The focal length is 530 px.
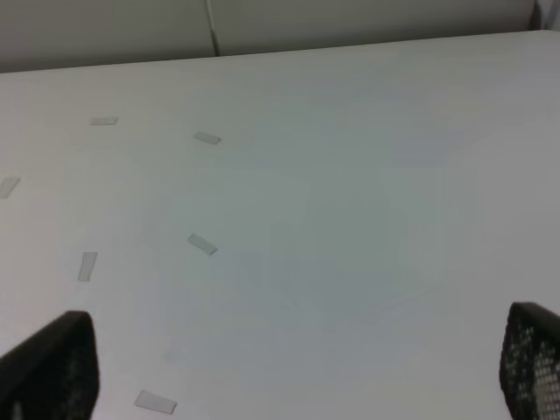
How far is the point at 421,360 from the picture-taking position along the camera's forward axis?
0.355 meters

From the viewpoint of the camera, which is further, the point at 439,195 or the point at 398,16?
the point at 398,16

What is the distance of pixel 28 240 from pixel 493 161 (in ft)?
1.358

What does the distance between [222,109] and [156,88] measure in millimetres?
94

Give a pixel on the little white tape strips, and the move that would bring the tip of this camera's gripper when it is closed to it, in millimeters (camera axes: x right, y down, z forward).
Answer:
[202,244], offset (-68, -5, 321)

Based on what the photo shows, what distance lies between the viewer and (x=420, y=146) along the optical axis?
1.627 ft

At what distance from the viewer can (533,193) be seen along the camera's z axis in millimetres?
444

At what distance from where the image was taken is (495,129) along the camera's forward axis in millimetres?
502

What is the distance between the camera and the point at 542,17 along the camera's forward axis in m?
0.638

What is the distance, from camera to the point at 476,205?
441 mm

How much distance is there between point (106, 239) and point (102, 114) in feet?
0.616

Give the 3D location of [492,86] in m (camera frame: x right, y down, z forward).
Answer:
(0.220, -0.131, 0.546)

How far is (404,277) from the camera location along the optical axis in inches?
15.73

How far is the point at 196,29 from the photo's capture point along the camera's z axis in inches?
25.31

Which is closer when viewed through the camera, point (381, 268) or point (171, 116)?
point (381, 268)

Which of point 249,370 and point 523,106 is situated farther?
point 523,106

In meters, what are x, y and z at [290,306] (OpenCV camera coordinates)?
(0.010, 0.069, 0.392)

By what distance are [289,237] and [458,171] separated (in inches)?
6.45
